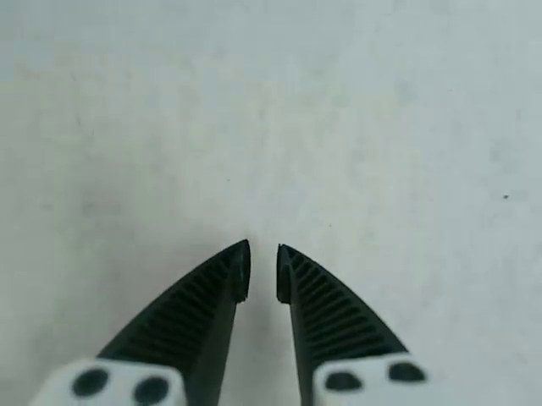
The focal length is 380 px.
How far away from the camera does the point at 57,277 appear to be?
15.9cm

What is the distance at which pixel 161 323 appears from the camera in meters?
0.093

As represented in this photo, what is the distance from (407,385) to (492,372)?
81 mm

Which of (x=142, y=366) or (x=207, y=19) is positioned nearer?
(x=142, y=366)

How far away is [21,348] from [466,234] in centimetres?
18.0

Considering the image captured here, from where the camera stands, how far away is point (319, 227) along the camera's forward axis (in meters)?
0.146

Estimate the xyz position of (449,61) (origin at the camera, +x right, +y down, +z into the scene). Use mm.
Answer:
(68, -57, 153)

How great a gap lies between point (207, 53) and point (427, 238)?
0.390 feet

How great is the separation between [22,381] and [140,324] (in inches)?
4.01

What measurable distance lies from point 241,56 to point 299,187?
0.063m

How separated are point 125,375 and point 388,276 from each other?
0.317 feet

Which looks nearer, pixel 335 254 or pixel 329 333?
pixel 329 333

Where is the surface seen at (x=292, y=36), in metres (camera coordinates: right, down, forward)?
(0.006, -0.071, 0.163)

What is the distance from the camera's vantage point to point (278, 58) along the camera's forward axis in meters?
0.162

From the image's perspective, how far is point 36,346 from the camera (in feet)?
0.507

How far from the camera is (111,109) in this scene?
168mm

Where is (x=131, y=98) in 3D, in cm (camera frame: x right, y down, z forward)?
(-6.5, -4.6, 16.8)

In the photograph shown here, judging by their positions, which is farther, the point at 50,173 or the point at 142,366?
the point at 50,173

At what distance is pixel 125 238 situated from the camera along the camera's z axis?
158 mm

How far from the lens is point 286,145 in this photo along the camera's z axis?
0.154m

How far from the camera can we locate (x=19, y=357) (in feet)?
0.507
